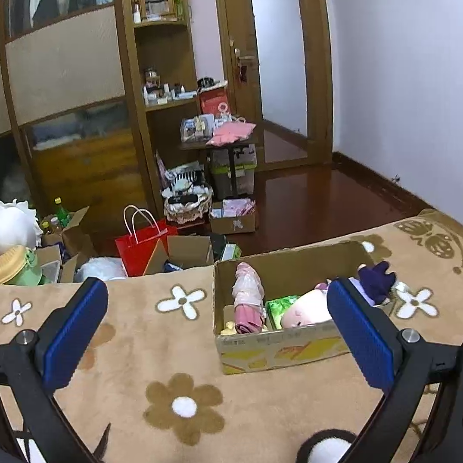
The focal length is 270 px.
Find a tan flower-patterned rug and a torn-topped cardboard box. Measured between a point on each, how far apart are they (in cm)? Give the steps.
Tan flower-patterned rug: pixel (148, 376), depth ≈ 33.5 cm
Torn-topped cardboard box: pixel (189, 252), depth ≈ 97.0 cm
Gap across the image ≈ 8.5 cm
Depth gap = 97.0 - 33.5 = 63.5 cm
Straight-line distance = √(gap across the image² + depth gap²) = √(8.5² + 63.5²) = 64.1 cm
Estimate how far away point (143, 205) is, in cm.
150.9
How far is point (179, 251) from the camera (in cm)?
98.3
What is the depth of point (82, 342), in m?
0.079
